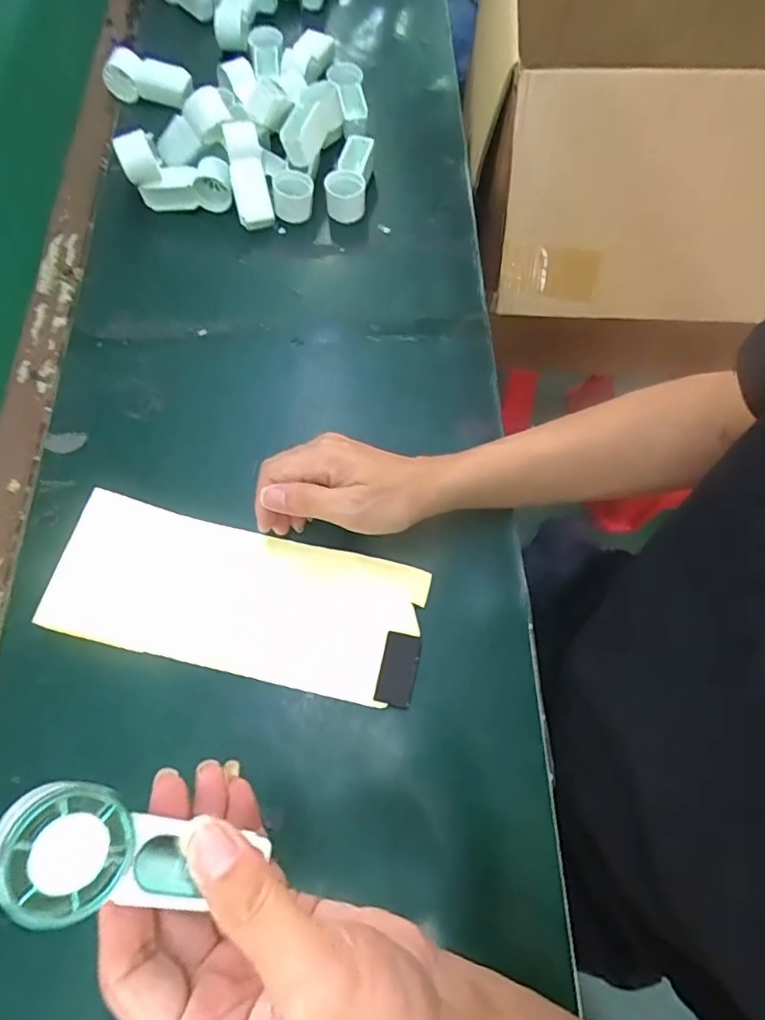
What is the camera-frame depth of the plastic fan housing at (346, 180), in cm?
60.8
